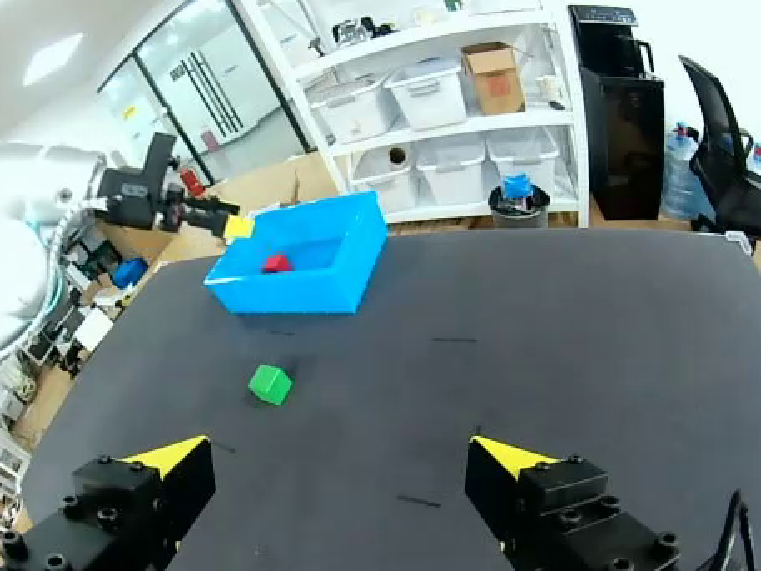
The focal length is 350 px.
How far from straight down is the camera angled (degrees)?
Roughly 51°
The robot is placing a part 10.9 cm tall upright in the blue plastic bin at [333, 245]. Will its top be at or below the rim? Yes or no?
No
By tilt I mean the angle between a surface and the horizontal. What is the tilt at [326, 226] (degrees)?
Roughly 85°
